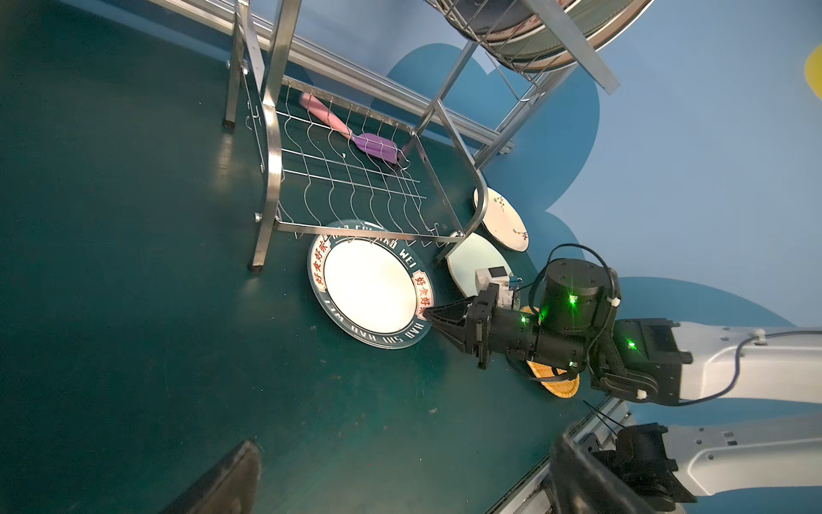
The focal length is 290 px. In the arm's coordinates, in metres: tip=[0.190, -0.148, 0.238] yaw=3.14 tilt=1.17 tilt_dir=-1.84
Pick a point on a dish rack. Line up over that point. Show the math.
Dish rack: at (266, 147)
Going straight down, the gripper lands at: (260, 488)
Gap right in the image ≈ -0.082 m, after correcting for the viewing angle (in raw pixels, the point is right of the landing spot)
Gap up in the image ≈ 0.219 m
Image right, in the arm's axes = (cos(yaw), sin(yaw)) = (cos(3.14), sin(3.14)) = (-1.000, 0.002)
Image up, in the arm's axes = (-sin(yaw), cos(yaw)) = (-0.002, -1.000)
Move = gap right × image right + gap up × image up = -0.082 × (-1.000, 0.002) + 0.219 × (-0.002, -1.000) = (0.082, -0.219) m
New position = tip + move = (0.190, -0.148) + (0.082, -0.219) = (0.272, -0.367) m
Length of the move = √(0.082² + (-0.219)²) = 0.234 m
Lined up before the move (within 0.02 m)? 0.234 ≥ 0.02, so no
